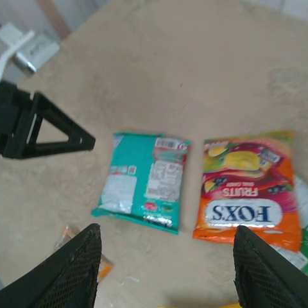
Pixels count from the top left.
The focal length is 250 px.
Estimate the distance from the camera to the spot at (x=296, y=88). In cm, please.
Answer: 42 centimeters
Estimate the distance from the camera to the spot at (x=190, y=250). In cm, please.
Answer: 36 centimeters
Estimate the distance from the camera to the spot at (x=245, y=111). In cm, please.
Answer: 43 centimeters
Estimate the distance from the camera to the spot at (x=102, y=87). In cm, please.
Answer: 52 centimeters
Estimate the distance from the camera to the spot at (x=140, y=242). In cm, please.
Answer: 38 centimeters
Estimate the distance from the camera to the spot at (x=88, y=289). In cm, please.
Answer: 9 centimeters
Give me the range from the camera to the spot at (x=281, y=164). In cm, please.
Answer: 34 centimeters
